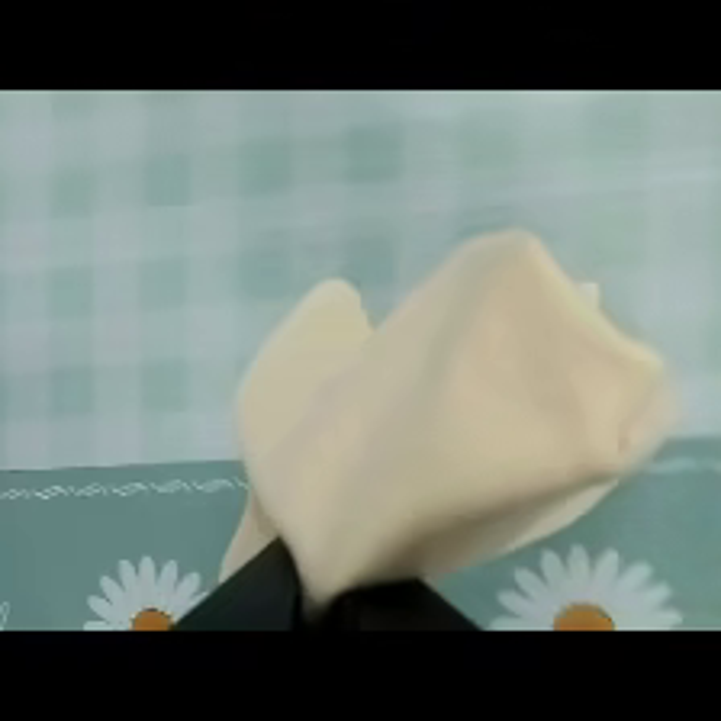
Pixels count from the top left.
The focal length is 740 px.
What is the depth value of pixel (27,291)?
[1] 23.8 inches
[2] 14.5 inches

[1]

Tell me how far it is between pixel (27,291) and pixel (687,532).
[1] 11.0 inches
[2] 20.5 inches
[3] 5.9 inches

[2]

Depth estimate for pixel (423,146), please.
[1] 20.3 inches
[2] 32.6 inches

[1]

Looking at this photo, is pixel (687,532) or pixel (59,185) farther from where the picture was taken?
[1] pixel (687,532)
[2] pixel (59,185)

[2]

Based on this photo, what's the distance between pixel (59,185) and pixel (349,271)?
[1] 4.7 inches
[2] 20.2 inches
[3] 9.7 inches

[3]

